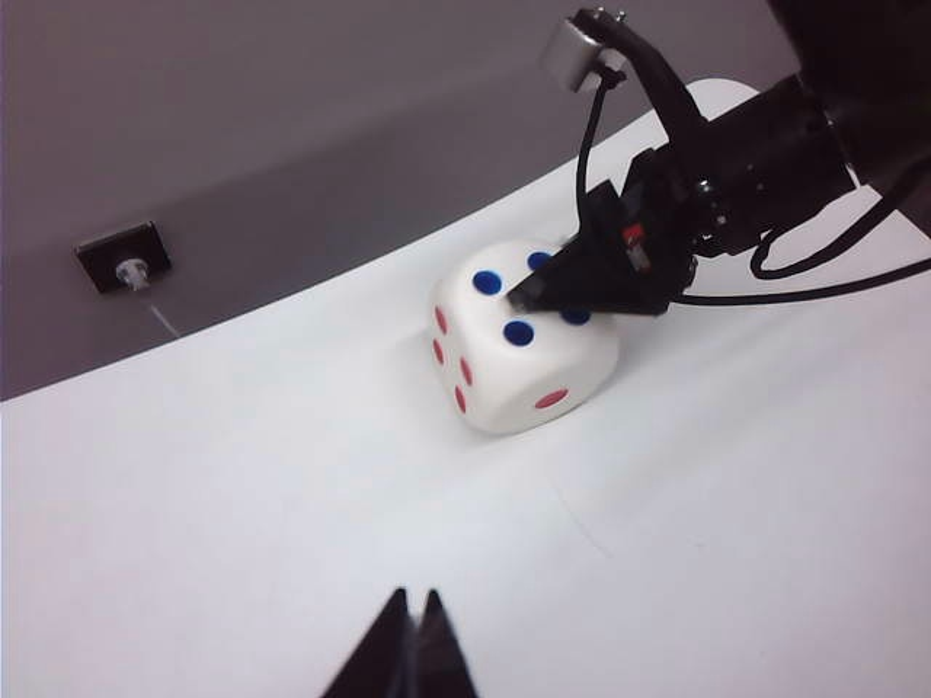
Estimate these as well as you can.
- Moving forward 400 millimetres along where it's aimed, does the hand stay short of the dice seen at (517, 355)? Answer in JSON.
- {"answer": false}
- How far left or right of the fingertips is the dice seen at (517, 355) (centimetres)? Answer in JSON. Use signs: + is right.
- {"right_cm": 2.7}
